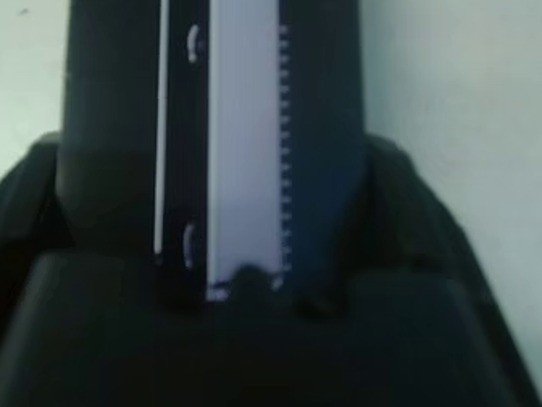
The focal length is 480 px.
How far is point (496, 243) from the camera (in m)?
0.121
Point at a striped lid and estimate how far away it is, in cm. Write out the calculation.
Position in the image: (241, 47)
Edge pixels: (159, 67), (291, 68)
Size in the image = √((291 - 159)² + (68 - 67)²) = 132 px
True size ≈ 2.4 cm
Distance from the camera = focal length × true size / size in the image = 480 × 2.4 / 132 = 8.7 cm
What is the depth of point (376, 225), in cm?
8.5
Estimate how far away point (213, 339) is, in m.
0.052
